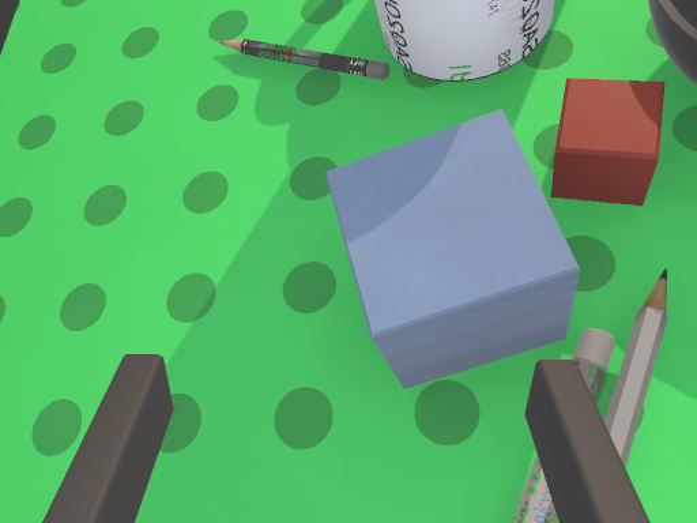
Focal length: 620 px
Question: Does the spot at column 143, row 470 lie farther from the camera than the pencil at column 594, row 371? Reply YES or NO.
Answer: NO

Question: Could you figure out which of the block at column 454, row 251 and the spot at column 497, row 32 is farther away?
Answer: the spot at column 497, row 32

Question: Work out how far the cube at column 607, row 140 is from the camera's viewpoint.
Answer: 7.8 in

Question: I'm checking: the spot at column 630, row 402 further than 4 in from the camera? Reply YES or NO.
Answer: YES

